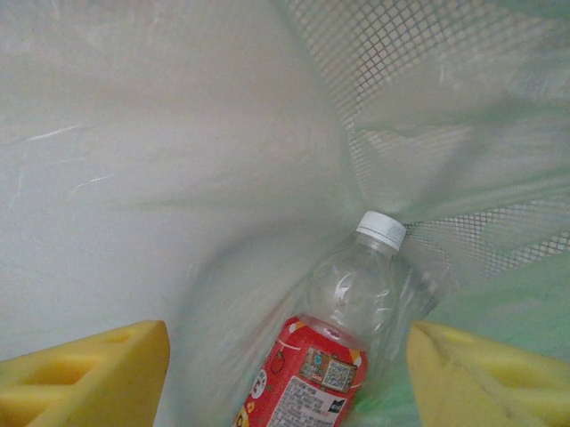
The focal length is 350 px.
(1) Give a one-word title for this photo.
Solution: Bottle
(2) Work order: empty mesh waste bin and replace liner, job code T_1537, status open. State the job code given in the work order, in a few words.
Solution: T_1537
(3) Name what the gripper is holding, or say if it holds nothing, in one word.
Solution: Nothing
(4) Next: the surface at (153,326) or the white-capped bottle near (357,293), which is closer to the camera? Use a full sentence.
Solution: From the camera's viewpoint, the closer of the surface at (153,326) and the white-capped bottle near (357,293) is the surface at (153,326).
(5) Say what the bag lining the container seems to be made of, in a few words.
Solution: Thin translucent plastic
